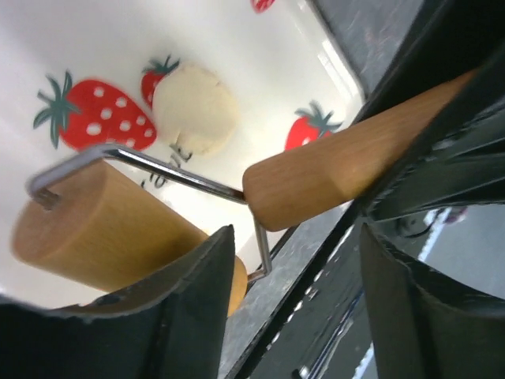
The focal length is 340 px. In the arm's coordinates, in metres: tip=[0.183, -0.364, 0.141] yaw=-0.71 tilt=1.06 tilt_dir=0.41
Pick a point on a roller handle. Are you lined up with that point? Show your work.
Roller handle: at (308, 179)
Where the gripper would land, going straight down: (196, 220)
Error right in the picture ≈ -0.015 m (measured in the arm's xy plane; from this camera angle, the point appears right of the landing spot)
Error up in the picture ≈ 0.022 m
Picture right, in the arm's axes = (cos(yaw), sin(yaw)) = (cos(-0.71), sin(-0.71)) = (0.758, -0.652)
Picture up, in the arm's axes = (-sin(yaw), cos(yaw)) = (0.652, 0.758)
Move = error right × picture right + error up × picture up = -0.015 × (0.758, -0.652) + 0.022 × (0.652, 0.758) = (0.003, 0.026) m
Goal = tip + move = (0.183, -0.364) + (0.003, 0.026) = (0.186, -0.338) m
Distance to move = √(0.003² + 0.026²) = 0.026 m
Lined up (within 0.02 m)? 0.026 ≥ 0.02, so no
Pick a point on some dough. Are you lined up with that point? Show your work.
Dough: at (196, 106)
Where the gripper would land, going straight down: (196, 220)
Error right in the picture ≈ -0.007 m
Error up in the picture ≈ 0.077 m
Picture right, in the arm's axes = (cos(yaw), sin(yaw)) = (cos(-0.71), sin(-0.71)) = (0.758, -0.652)
Picture up, in the arm's axes = (-sin(yaw), cos(yaw)) = (0.652, 0.758)
Move = error right × picture right + error up × picture up = -0.007 × (0.758, -0.652) + 0.077 × (0.652, 0.758) = (0.045, 0.063) m
Goal = tip + move = (0.183, -0.364) + (0.045, 0.063) = (0.228, -0.301) m
Distance to move = √(0.045² + 0.063²) = 0.077 m
Lined up (within 0.02 m)? 0.077 ≥ 0.02, so no
